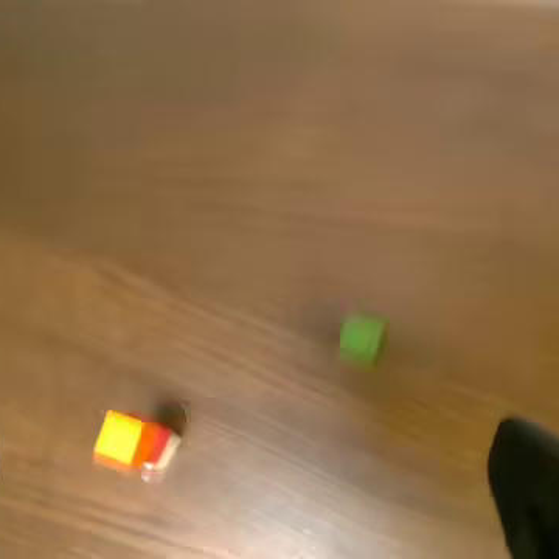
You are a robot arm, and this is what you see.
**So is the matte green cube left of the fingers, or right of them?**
For the matte green cube, it's right.

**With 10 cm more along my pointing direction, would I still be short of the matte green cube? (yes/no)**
Yes

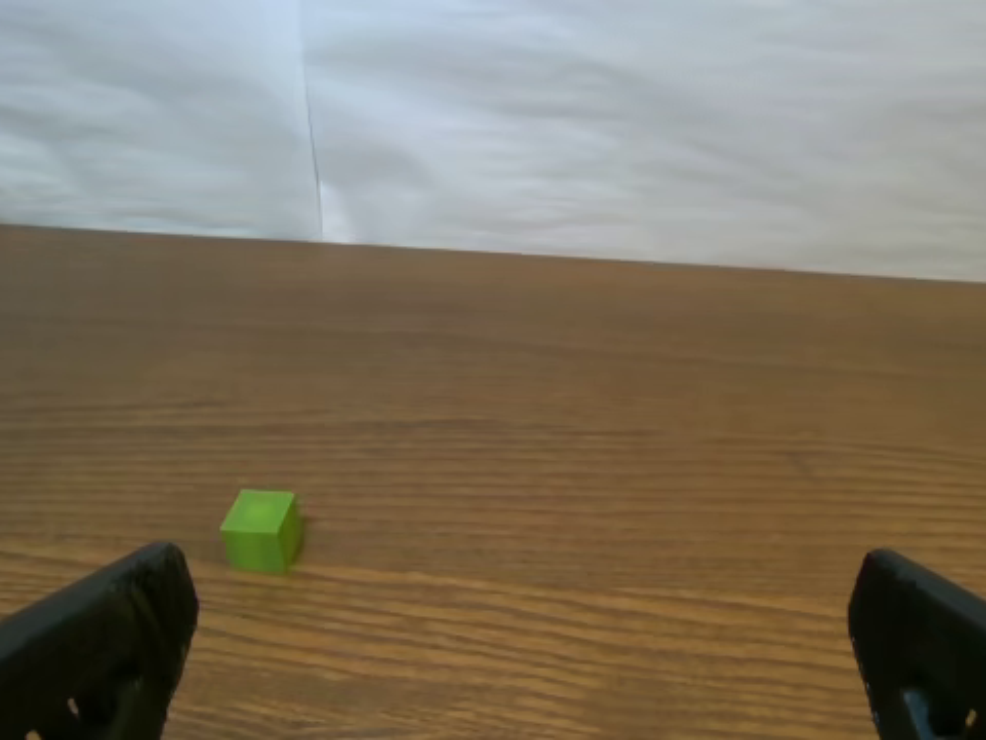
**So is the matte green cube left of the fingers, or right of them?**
For the matte green cube, it's left.

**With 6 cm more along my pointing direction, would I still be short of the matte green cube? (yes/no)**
Yes

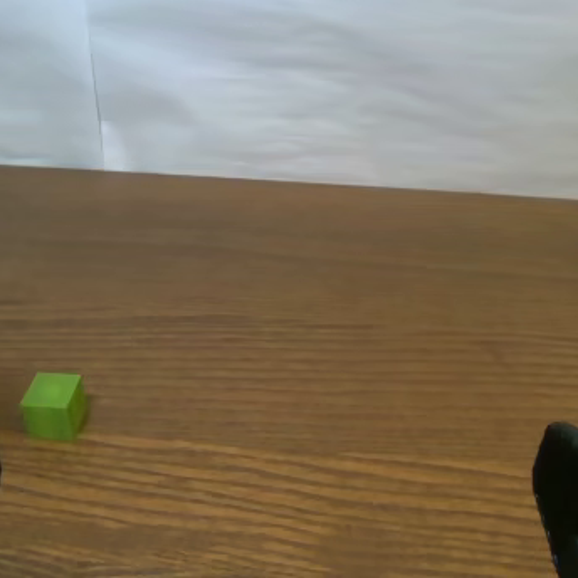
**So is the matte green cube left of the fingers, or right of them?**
For the matte green cube, it's left.

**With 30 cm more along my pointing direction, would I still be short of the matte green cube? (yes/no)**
No

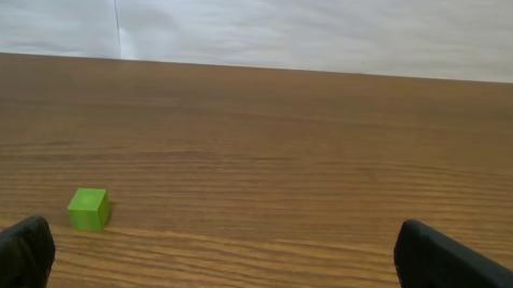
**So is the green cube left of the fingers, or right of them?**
For the green cube, it's left.

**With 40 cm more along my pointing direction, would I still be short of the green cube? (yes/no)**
No

